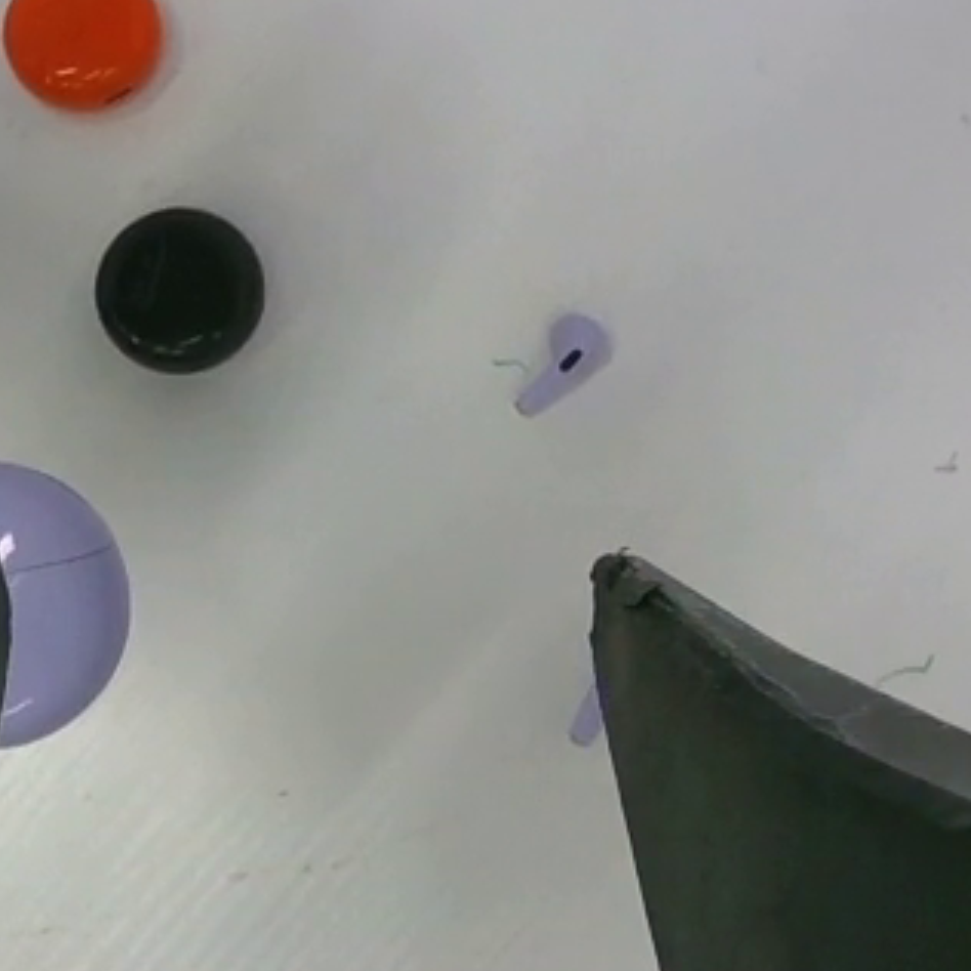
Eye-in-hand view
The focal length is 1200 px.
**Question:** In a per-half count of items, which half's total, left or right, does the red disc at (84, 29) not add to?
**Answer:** right

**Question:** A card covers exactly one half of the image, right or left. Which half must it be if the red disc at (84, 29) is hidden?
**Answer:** left

